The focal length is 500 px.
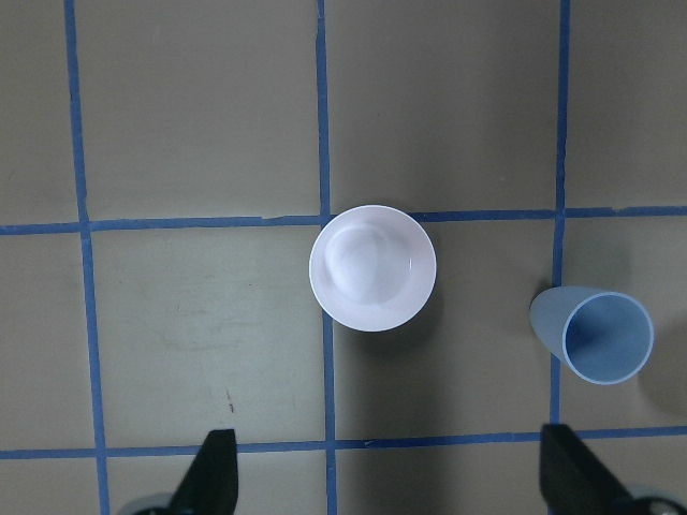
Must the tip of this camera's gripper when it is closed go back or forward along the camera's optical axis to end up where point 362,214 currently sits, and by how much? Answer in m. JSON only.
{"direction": "forward", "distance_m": 0.329}

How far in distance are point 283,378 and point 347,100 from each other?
29.1 cm

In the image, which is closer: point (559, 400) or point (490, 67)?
point (490, 67)

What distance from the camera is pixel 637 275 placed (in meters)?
0.52

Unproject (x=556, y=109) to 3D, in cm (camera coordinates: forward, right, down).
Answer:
(49.8, 20.9, -14.7)

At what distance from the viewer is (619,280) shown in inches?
20.43

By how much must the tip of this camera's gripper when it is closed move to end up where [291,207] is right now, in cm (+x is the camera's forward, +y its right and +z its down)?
(34.1, -6.9, -10.8)

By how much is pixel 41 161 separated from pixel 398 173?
1.164 feet

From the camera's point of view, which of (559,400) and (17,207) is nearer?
(17,207)

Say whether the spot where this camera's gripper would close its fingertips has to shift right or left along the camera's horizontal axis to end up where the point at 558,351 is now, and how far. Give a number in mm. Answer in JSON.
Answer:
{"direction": "right", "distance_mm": 174}

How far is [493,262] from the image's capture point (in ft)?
1.68

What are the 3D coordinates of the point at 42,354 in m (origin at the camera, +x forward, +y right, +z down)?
(0.509, -0.315, 0.101)

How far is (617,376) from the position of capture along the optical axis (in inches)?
17.07

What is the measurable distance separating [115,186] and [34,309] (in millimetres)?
152

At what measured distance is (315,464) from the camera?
1.737 ft

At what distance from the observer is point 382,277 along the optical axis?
50.9 cm

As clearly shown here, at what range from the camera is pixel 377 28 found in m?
0.49

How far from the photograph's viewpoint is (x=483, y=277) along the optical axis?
0.51m

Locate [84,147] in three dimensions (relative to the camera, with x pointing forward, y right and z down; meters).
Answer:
(0.489, -0.261, -0.108)

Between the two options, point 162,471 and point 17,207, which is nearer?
point 17,207

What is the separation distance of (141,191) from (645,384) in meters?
0.56

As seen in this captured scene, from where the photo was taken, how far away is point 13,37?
0.48m

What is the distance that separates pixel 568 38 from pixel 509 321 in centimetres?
29.0

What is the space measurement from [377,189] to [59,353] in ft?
1.20

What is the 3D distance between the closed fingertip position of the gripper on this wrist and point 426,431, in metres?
0.40
